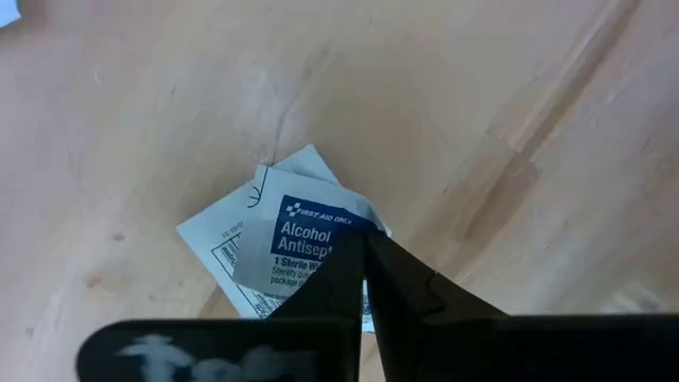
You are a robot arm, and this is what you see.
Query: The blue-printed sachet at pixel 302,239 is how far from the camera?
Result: 102 mm.
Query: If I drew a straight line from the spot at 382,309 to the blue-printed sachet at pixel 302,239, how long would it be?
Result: 30 mm.
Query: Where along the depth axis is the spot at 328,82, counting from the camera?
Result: 92 mm.
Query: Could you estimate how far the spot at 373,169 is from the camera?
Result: 98 mm.
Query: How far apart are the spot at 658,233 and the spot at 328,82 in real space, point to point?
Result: 110 mm.
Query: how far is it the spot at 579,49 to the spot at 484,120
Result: 30 mm.
